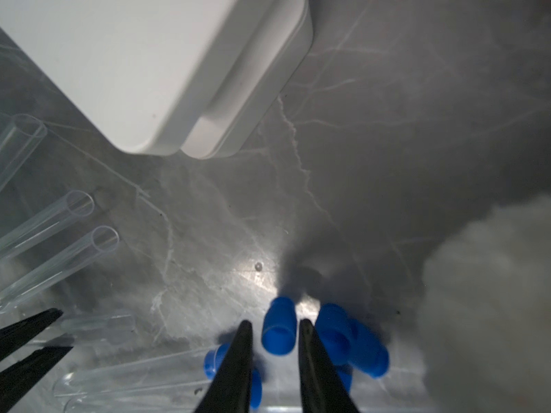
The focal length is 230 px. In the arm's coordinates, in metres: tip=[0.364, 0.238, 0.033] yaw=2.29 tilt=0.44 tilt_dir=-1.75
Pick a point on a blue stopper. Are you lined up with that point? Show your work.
Blue stopper: pixel (279, 324)
Spot straight below the gripper: (271, 329)
Error right in the image ≈ 0.003 m
Error up in the image ≈ 0.002 m
Image right, in the arm's axes = (cos(yaw), sin(yaw)) = (cos(2.29), sin(2.29)) = (-0.659, 0.752)
Image up, in the arm's axes = (-sin(yaw), cos(yaw)) = (-0.752, -0.659)
Move = error right × image right + error up × image up = 0.003 × (-0.659, 0.752) + 0.002 × (-0.752, -0.659) = (-0.003, 0.001) m
New position = tip + move = (0.364, 0.238) + (-0.003, 0.001) = (0.361, 0.239) m
Distance to move = √((-0.003)² + 0.001²) = 0.003 m
Lined up (within 0.02 m)? 0.003 < 0.02, so yes
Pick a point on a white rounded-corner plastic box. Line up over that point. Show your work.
White rounded-corner plastic box: pixel (174, 73)
Spot straight below the gripper: (271, 329)
Error right in the image ≈ -0.013 m
Error up in the image ≈ 0.083 m
Image right, in the arm's axes = (cos(yaw), sin(yaw)) = (cos(2.29), sin(2.29)) = (-0.659, 0.752)
Image up, in the arm's axes = (-sin(yaw), cos(yaw)) = (-0.752, -0.659)
Move = error right × image right + error up × image up = -0.013 × (-0.659, 0.752) + 0.083 × (-0.752, -0.659) = (-0.054, -0.064) m
New position = tip + move = (0.364, 0.238) + (-0.054, -0.064) = (0.310, 0.174) m
Distance to move = √((-0.054)² + (-0.064)²) = 0.084 m
Lined up to begin with (within 0.02 m)? 0.084 ≥ 0.02, so no
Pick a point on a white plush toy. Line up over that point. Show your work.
White plush toy: pixel (504, 310)
Spot straight below the gripper: (271, 329)
Error right in the image ≈ 0.086 m
Error up in the image ≈ 0.012 m
Image right, in the arm's axes = (cos(yaw), sin(yaw)) = (cos(2.29), sin(2.29)) = (-0.659, 0.752)
Image up, in the arm's axes = (-sin(yaw), cos(yaw)) = (-0.752, -0.659)
Move = error right × image right + error up × image up = 0.086 × (-0.659, 0.752) + 0.012 × (-0.752, -0.659) = (-0.066, 0.057) m
New position = tip + move = (0.364, 0.238) + (-0.066, 0.057) = (0.298, 0.295) m
Distance to move = √((-0.066)² + 0.057²) = 0.087 m
Lined up to begin with (within 0.02 m)? 0.087 ≥ 0.02, so no
